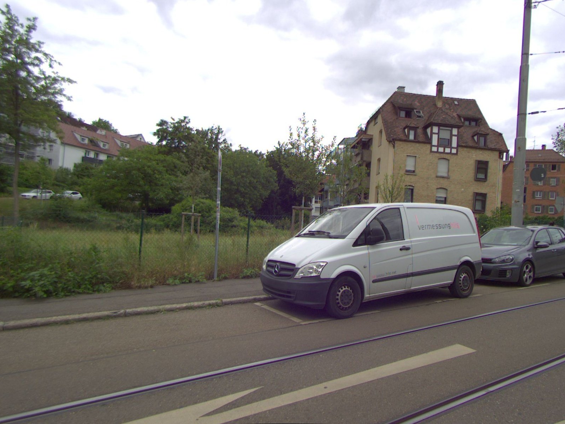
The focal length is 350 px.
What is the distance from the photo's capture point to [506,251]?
27.4 ft

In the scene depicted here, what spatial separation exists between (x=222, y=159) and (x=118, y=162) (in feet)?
51.1

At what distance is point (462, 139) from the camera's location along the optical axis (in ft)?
117

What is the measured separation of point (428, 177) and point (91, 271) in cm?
3410

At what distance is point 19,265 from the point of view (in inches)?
262

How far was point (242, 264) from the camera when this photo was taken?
883 centimetres

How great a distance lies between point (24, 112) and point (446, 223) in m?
31.1

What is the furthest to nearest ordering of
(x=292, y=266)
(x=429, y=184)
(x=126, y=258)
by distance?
(x=429, y=184) > (x=126, y=258) > (x=292, y=266)

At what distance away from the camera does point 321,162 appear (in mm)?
12130

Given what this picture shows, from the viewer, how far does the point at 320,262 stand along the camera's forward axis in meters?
5.28

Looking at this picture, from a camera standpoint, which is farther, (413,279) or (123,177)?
(123,177)

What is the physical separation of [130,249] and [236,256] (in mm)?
2459

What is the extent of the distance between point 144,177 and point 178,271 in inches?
1507

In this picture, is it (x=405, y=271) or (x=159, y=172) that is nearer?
(x=405, y=271)

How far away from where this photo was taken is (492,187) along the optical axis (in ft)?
117

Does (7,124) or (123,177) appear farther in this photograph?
(123,177)

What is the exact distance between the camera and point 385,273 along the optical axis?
5848mm

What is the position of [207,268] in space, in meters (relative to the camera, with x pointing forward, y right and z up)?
(8.49, -1.82, -1.32)

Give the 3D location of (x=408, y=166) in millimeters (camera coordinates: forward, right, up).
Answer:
(35327, 12887, 4501)

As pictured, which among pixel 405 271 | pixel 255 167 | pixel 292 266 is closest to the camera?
pixel 292 266

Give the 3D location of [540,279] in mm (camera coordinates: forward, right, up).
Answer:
(8924, 6728, -1688)

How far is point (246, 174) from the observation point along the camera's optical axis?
49655mm

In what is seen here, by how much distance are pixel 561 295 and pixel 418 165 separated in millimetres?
30200
